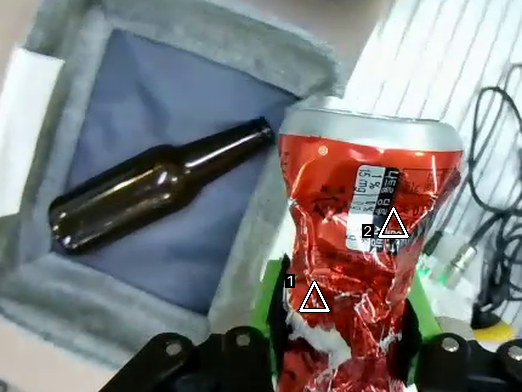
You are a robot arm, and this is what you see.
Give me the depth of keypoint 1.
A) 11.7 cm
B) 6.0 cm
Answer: A
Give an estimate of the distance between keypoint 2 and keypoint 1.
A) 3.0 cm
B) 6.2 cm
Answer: A
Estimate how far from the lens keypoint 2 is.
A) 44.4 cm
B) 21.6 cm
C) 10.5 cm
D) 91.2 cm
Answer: C
